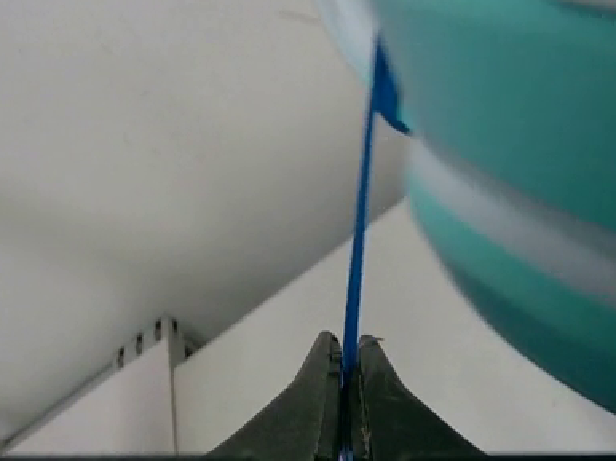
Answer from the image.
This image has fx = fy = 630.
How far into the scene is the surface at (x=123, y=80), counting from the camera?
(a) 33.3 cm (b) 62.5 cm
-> b
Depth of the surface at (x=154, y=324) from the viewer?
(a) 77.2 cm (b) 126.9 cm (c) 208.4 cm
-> a
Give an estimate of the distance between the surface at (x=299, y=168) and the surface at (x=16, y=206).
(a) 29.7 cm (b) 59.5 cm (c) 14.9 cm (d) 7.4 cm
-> a
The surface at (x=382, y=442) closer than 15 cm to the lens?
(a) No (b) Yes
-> b
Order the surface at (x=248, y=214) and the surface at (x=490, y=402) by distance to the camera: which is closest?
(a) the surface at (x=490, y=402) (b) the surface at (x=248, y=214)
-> a
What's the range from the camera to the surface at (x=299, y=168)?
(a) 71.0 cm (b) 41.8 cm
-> a
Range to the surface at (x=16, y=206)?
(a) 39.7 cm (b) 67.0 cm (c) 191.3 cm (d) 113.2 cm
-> b
